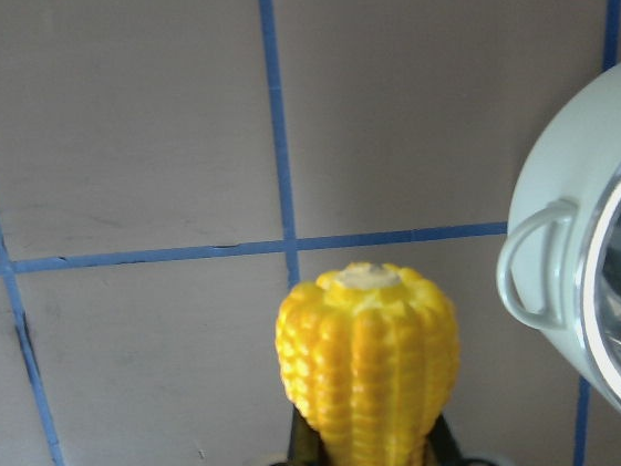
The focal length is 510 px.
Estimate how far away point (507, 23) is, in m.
0.362
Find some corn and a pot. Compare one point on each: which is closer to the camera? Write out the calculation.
Corn: pixel (368, 347), depth ~ 12.5 cm
Pot: pixel (586, 266), depth ~ 27.1 cm
Depths: 12.5 < 27.1
Answer: corn
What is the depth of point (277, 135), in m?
0.390
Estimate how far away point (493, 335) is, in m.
0.430
